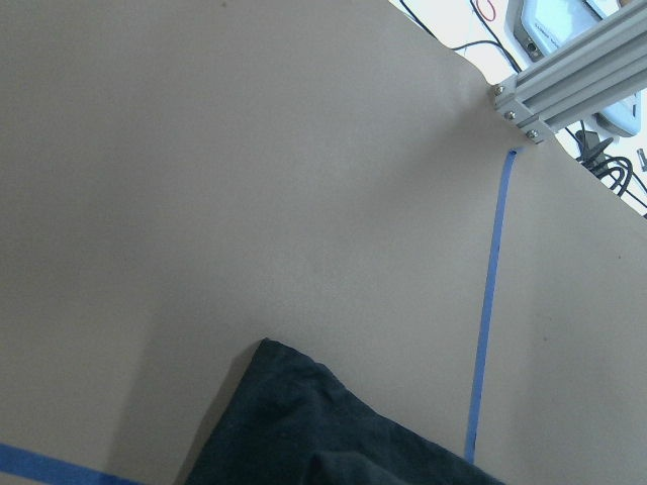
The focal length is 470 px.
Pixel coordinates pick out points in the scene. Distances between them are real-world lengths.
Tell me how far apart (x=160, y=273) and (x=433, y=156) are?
241mm

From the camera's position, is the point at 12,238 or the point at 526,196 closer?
the point at 12,238

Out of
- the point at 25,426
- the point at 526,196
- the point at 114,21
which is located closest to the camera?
the point at 25,426

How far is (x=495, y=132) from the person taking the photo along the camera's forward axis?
0.44m

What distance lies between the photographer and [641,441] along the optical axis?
1.440 feet

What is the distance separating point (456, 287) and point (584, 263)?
187 mm

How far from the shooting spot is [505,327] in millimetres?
380

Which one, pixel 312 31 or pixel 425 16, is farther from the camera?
pixel 425 16

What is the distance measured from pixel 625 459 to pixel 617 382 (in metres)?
0.07

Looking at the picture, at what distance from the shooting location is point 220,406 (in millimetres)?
249

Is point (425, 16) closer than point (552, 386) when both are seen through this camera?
No

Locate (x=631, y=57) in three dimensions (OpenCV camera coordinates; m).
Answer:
(0.236, -0.144, 0.358)

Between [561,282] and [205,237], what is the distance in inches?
13.18

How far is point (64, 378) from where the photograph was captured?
0.22 m

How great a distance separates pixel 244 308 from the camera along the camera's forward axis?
0.27 m

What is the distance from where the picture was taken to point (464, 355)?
1.146 ft

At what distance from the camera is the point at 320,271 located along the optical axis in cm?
30.3

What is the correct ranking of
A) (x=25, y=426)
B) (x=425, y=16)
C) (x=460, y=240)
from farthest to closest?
1. (x=425, y=16)
2. (x=460, y=240)
3. (x=25, y=426)

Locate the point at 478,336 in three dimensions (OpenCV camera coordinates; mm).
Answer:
(119, 71, 362)

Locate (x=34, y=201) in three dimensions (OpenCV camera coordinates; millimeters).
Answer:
(-141, -21, 228)

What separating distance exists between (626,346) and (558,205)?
0.16 metres

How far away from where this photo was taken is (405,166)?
368mm

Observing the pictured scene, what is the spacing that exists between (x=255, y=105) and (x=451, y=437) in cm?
26.1
